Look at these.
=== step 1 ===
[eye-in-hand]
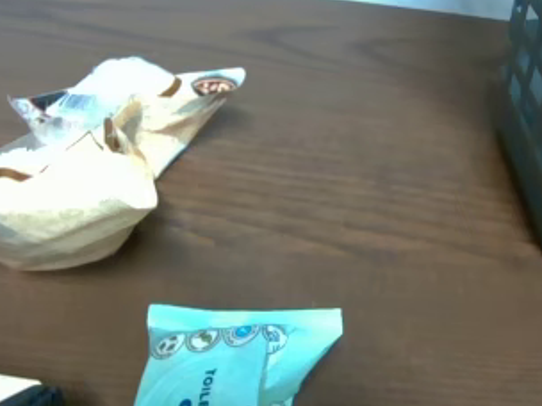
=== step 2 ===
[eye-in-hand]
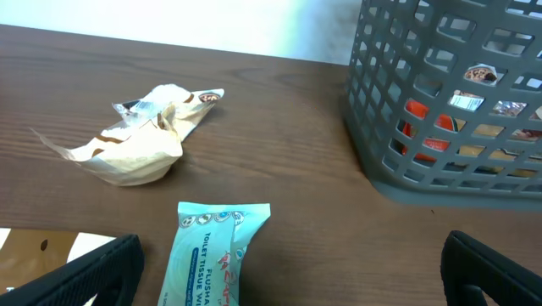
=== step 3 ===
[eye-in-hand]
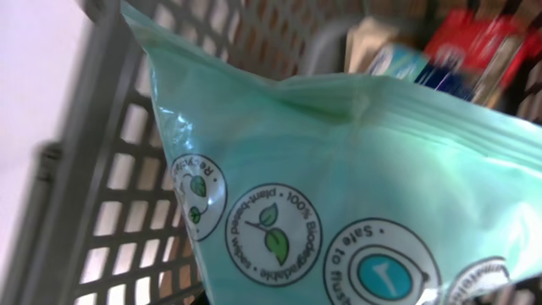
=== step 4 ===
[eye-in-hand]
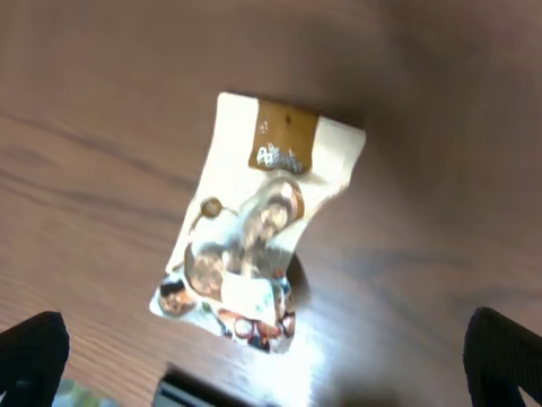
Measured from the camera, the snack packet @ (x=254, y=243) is 0.33 metres away.
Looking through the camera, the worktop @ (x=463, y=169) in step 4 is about 0.34 metres away.
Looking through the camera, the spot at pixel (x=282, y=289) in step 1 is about 0.29 metres away.
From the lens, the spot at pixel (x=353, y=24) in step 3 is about 0.35 metres away.
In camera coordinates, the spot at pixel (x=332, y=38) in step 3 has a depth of 0.35 metres.
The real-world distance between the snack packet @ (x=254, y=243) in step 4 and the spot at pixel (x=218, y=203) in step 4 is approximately 0.07 metres.
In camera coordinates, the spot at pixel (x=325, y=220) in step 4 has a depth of 0.36 metres.
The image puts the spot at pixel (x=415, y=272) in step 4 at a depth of 0.34 metres.
